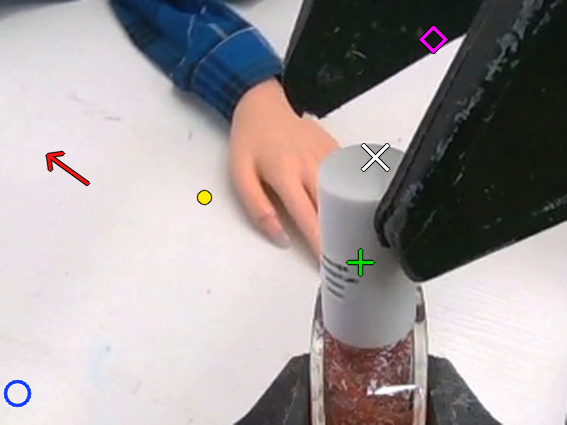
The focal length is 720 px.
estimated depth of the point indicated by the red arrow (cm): 60.7
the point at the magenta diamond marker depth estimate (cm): 14.4
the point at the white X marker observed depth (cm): 11.0
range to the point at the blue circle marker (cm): 46.6
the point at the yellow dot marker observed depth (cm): 57.1
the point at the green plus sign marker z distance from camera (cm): 11.1
